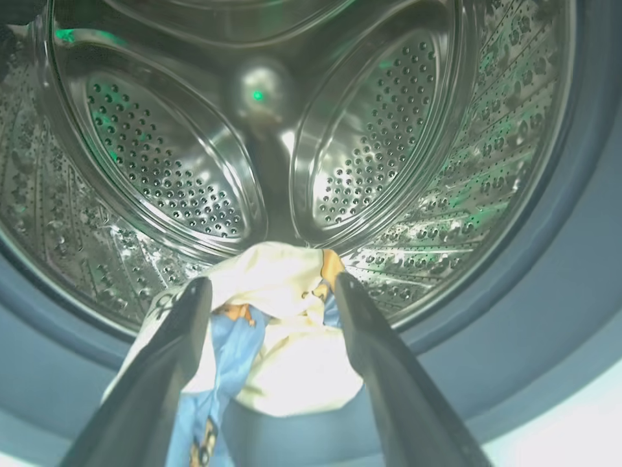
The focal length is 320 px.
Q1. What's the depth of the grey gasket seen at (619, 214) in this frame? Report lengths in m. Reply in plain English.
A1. That's 0.137 metres.

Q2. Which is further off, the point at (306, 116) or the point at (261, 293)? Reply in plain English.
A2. I'd go with the point at (306, 116).

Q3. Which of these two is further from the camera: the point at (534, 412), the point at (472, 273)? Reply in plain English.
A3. The point at (472, 273) is the more distant one.

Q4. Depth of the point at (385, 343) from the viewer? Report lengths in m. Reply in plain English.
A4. Looks like 0.074 metres.

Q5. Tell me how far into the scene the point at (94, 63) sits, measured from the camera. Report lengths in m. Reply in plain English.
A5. 0.349 metres, roughly.

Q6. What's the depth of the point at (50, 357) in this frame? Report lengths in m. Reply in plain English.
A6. Approximately 0.143 metres.

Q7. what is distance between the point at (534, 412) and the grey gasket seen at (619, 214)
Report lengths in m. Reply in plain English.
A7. It comes to 0.099 metres.

